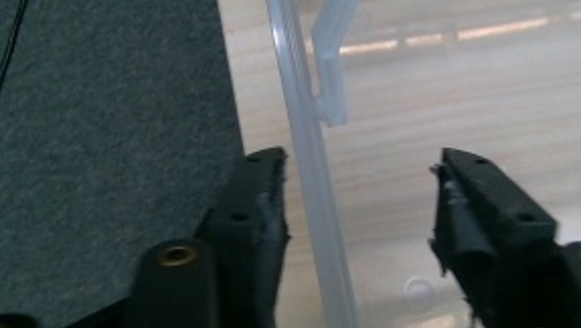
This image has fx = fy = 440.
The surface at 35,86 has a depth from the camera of 85.7 cm.
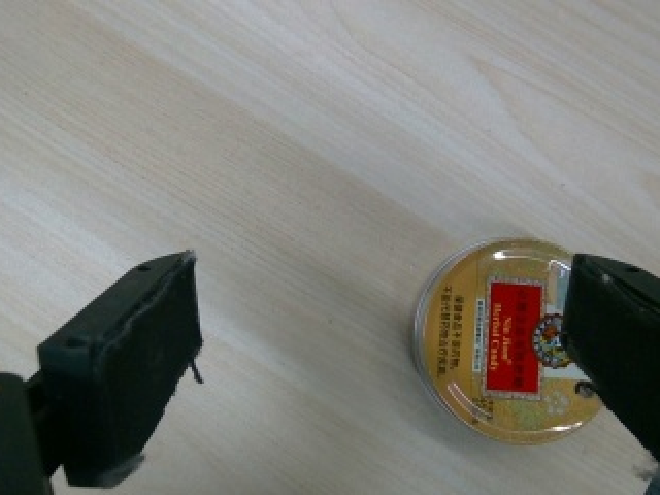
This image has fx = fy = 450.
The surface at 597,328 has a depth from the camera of 8.3 cm.
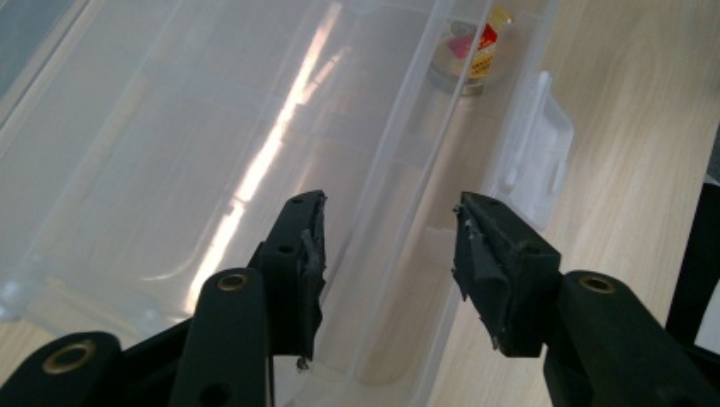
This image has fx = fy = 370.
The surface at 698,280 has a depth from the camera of 23.8 cm.
